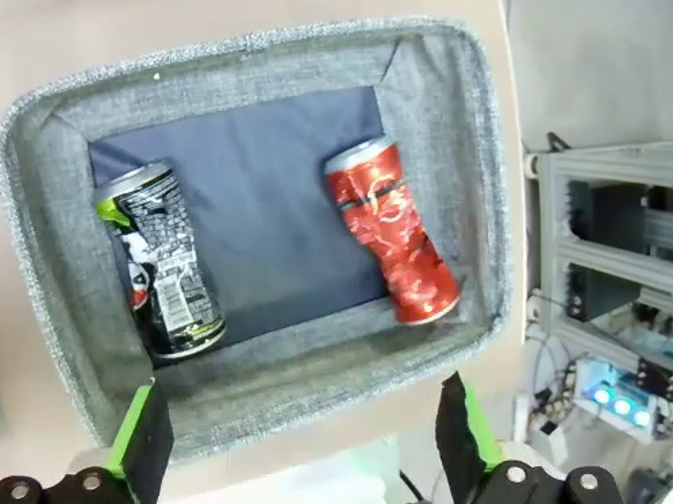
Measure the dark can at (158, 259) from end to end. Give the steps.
Physical size ~ 11.4 cm
Edge pixels: (129, 171), (191, 356)
Size in the image = sqrt((191 - 129)**2 + (356 - 171)**2) = 195 px
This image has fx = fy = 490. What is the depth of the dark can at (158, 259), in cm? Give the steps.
Distance = focal length * physical size / size in the image = 490 * 11.4 / 195 = 28.6 cm
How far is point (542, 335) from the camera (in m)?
1.708
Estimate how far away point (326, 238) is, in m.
0.350
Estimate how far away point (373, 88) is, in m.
0.334
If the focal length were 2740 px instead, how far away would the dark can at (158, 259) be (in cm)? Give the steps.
Distance = focal length * physical size / size in the image = 2740 * 11.4 / 195 = 160.2 cm
